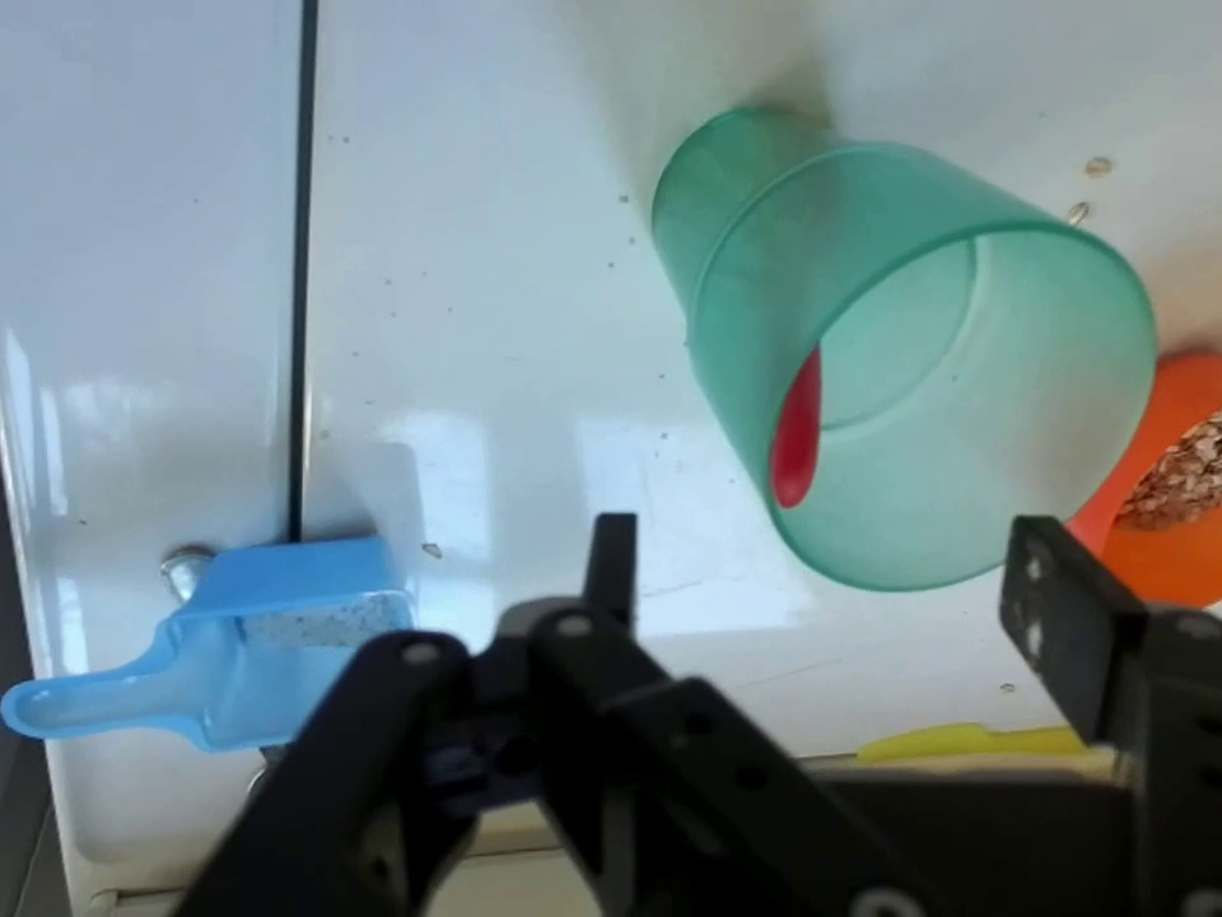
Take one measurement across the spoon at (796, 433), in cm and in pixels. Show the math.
True span ≈ 2.9 cm
Edge pixels: (789, 507), (803, 362)
Span in pixels = sqrt((803 - 789)^2 + (507 - 362)^2) = 146 px
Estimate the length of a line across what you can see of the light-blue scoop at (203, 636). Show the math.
True span ≈ 6.8 cm
Edge pixels: (195, 556), (216, 753)
Span in pixels = sqrt((216 - 195)^2 + (753 - 556)^2) = 198 px
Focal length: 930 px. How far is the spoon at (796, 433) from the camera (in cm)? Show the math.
Distance from the camera = focal length * true span / span in pixels = 930 * 2.9 / 146 = 18.5 cm
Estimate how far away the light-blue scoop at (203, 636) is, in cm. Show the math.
Distance from the camera = focal length * true span / span in pixels = 930 * 6.8 / 198 = 31.9 cm
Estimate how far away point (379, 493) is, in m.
0.332
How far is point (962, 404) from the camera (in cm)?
25.0
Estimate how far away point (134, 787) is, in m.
0.381
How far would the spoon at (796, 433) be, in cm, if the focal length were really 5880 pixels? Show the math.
Distance from the camera = focal length * true span / span in pixels = 5880 * 2.9 / 146 = 116.8 cm
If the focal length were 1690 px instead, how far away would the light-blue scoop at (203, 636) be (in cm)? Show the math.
Distance from the camera = focal length * true span / span in pixels = 1690 * 6.8 / 198 = 58.0 cm
